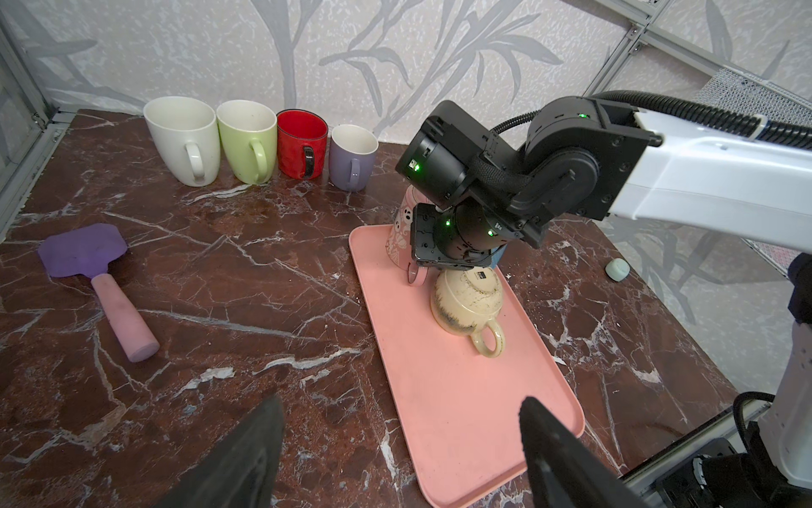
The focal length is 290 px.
Operator: In the picture, if the pink mug slid a little to the left, would the sideways gap between the pink mug and the handle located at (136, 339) widen?
Robot: No
Operator: Going sideways from the left border of the picture to the pink mug, would the path cross the handle's horizontal position?
Robot: Yes
Operator: Suppose both were swapped for identical balls at the same spots. Which ball would appear tinier, the handle or the pink mug?
Robot: The pink mug
Operator: If the two objects were slid sideways until they lined up along the camera's line of sight, which would be blocked from view, the pink mug or the handle?
Robot: The pink mug
